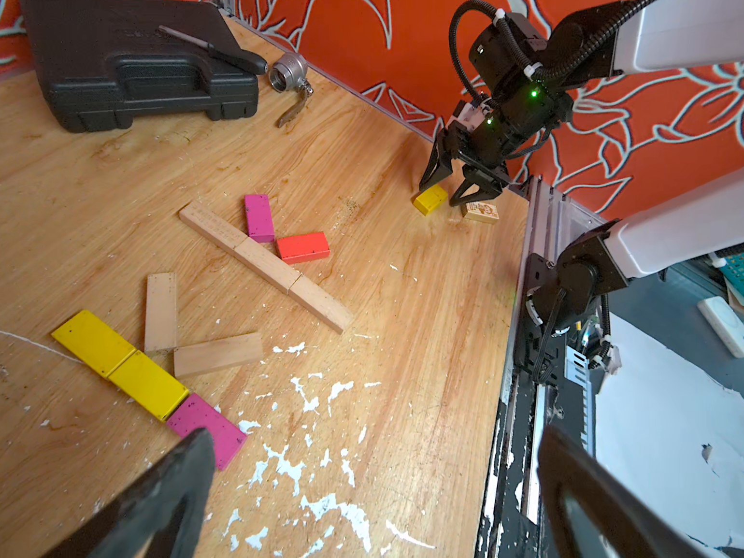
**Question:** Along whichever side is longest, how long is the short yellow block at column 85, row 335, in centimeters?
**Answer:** About 5.9 centimeters.

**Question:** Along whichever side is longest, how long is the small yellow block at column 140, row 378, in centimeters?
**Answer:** About 5.8 centimeters.

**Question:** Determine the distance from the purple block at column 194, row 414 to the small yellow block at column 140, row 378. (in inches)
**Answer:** About 2.2 inches.

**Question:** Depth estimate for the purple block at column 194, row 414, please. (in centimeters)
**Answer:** About 27.6 centimeters.

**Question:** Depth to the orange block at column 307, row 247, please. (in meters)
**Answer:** About 0.400 meters.

